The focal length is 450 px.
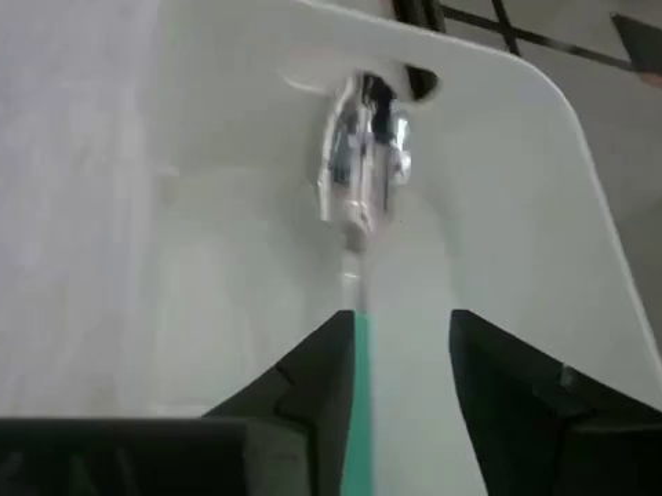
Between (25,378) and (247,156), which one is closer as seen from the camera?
(25,378)

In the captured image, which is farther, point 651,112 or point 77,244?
point 651,112

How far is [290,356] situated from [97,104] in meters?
0.162

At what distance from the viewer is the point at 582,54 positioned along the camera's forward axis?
1.997 meters

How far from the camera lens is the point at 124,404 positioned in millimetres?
149

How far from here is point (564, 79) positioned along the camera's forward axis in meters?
1.871

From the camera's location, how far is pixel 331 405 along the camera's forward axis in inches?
2.74

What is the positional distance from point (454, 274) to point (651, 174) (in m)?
2.057

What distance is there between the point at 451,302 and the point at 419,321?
0.78 inches

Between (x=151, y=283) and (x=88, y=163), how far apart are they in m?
0.055

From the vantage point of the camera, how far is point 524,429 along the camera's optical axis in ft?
0.219

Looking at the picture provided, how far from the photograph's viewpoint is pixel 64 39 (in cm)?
19.7

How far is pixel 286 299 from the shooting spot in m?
0.181

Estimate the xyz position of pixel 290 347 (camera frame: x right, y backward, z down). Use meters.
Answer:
(-0.015, -0.173, 0.038)

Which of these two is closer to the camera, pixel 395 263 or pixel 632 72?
pixel 395 263

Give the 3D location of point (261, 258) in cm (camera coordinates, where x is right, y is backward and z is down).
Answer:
(-2.8, -18.5, 0.4)

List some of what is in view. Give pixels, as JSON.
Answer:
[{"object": "shiny bowl", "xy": [363, 138]}]

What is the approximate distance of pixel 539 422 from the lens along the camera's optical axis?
0.203 feet
